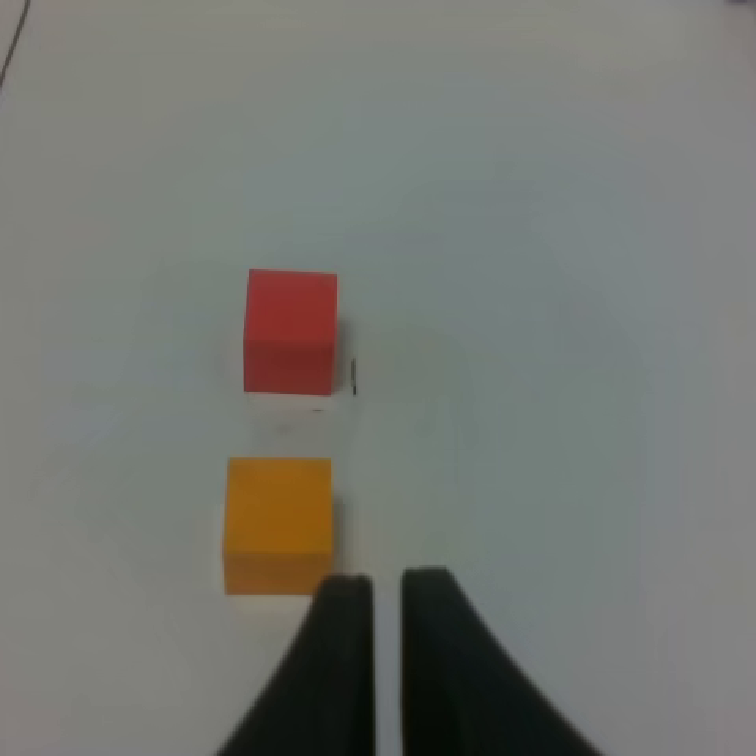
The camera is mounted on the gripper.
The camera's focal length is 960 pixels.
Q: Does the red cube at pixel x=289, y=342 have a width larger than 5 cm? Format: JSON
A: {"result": false}
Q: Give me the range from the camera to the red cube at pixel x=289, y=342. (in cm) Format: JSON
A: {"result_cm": 40.9}
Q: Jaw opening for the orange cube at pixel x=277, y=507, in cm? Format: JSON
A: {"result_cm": 3.9}
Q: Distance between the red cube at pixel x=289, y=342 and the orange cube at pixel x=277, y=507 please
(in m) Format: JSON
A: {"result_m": 0.081}
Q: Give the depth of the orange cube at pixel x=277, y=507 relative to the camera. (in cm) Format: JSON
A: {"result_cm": 35.9}
